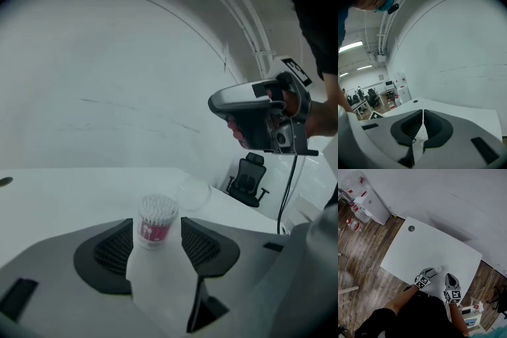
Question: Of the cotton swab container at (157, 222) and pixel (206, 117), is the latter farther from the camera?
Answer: yes

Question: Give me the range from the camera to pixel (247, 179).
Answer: about 1.530 m

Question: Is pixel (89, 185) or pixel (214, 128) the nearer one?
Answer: pixel (89, 185)

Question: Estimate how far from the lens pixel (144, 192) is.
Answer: about 0.293 m

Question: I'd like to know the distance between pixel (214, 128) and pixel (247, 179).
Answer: about 1.142 m

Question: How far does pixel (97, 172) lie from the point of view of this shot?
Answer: about 0.327 m

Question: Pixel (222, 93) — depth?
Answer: about 0.102 m

